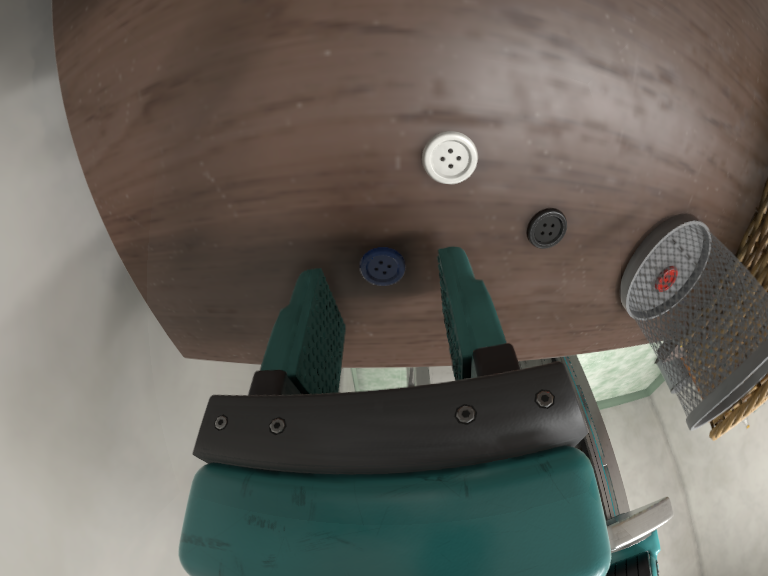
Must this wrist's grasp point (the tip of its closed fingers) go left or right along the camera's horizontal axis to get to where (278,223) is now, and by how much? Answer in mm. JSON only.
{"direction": "left", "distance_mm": 48}

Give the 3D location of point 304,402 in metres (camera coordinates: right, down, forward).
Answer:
(-0.019, 0.028, 0.068)

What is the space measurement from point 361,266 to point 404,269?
0.020 meters

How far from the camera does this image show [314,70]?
3.33 inches

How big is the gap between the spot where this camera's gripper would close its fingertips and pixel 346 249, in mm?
27

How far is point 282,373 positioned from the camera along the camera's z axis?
83mm

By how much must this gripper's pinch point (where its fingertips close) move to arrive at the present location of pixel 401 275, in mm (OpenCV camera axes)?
(7, -8, 10)

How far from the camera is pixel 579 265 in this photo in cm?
14.0

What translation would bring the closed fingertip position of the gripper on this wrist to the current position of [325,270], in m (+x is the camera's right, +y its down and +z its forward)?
(-0.029, -0.010, 0.012)

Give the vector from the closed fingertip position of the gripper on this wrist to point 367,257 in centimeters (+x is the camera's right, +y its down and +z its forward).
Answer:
(-0.9, -1.5, 0.3)

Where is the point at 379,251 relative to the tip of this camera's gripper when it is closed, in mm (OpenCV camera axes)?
(-3, -18, 1)

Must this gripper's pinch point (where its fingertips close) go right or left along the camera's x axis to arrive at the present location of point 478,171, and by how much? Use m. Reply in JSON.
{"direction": "right", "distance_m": 0.036}

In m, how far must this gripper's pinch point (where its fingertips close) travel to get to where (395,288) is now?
0.021

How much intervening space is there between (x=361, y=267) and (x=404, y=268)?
2.0 cm

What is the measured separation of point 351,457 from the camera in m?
0.055

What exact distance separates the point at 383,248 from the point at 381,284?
0.065 ft

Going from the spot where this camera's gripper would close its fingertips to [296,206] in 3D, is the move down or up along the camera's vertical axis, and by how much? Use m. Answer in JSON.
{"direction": "up", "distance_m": 0.036}

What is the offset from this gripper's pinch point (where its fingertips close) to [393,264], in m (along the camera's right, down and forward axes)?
(0.003, -0.013, 0.007)

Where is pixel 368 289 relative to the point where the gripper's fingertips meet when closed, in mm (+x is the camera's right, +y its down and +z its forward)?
(-9, -1, 20)

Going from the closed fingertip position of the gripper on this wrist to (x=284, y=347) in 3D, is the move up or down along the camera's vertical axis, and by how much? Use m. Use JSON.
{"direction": "down", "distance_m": 0.017}
